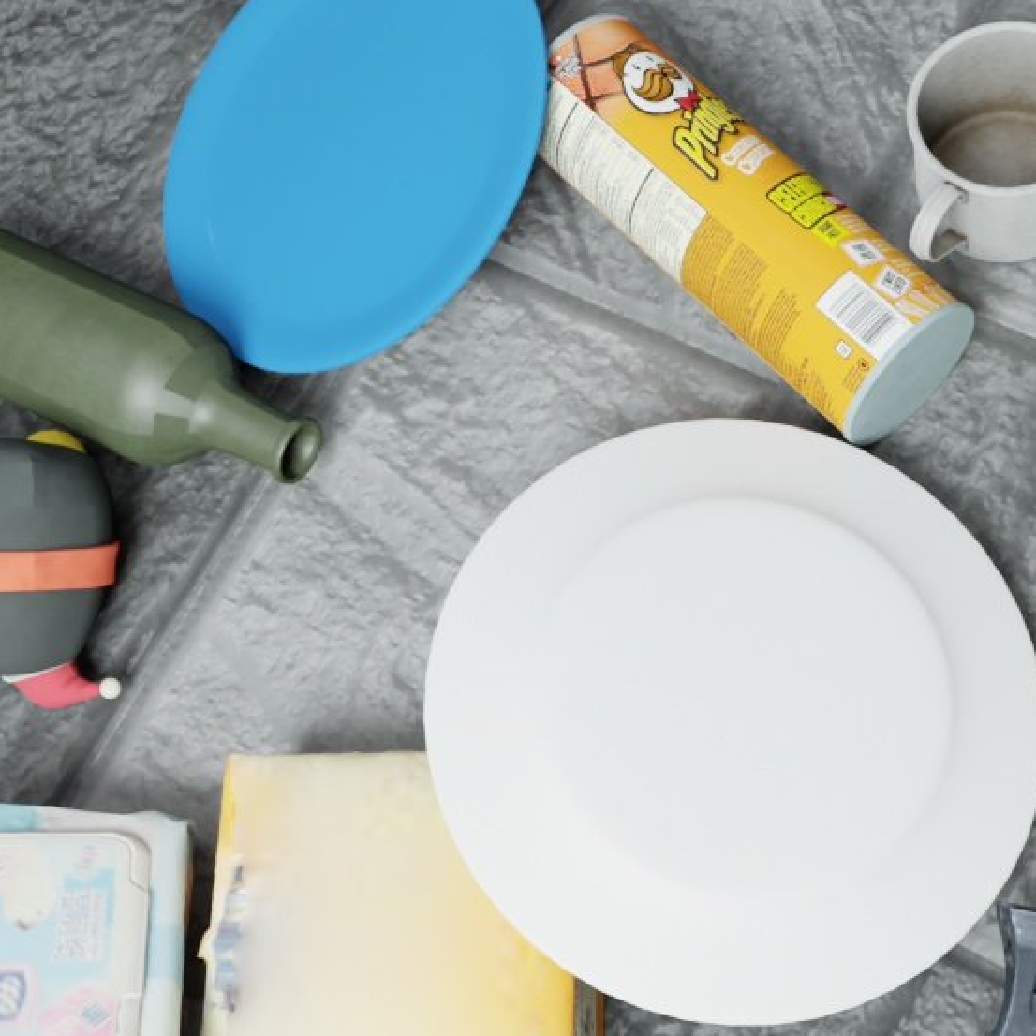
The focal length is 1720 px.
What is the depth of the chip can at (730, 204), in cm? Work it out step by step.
Edges: (550, 46), (932, 395)
Actual span parallel to the image plane ≈ 22.7 cm
Apparent span = sqrt((932 - 550)^2 + (395 - 46)^2) = 517 px
Depth = focal length * actual span / apparent span = 1720 * 22.7 / 517 = 75.5 cm
